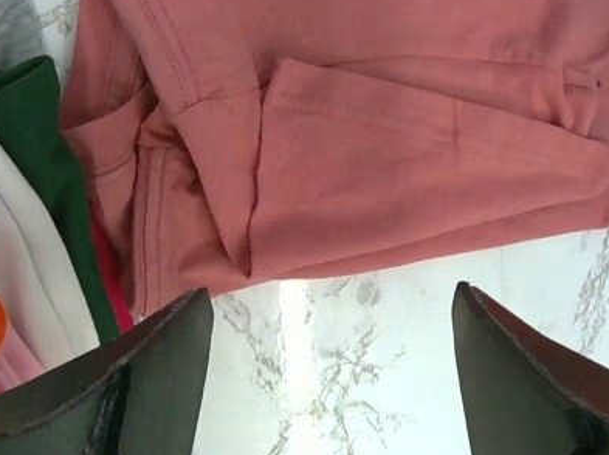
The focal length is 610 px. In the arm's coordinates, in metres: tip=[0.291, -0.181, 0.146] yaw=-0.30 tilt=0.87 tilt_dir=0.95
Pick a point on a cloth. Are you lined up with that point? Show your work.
Cloth: pixel (374, 62)
Going straight down, the gripper lands at: (234, 254)
Gap right in the image ≈ 0.071 m
Gap up in the image ≈ 0.087 m
Image right, in the arm's axes = (cos(yaw), sin(yaw)) = (cos(-0.30), sin(-0.30)) = (0.955, -0.296)
Image up, in the arm's axes = (-sin(yaw), cos(yaw)) = (0.296, 0.955)
Move = gap right · image right + gap up · image up = 0.071 · (0.955, -0.296) + 0.087 · (0.296, 0.955) = (0.094, 0.062) m
Goal = tip + move = (0.291, -0.181) + (0.094, 0.062) = (0.385, -0.119) m
Length of the move = √(0.094² + 0.062²) = 0.113 m
Lined up (within 0.02 m)? 0.113 ≥ 0.02, so no
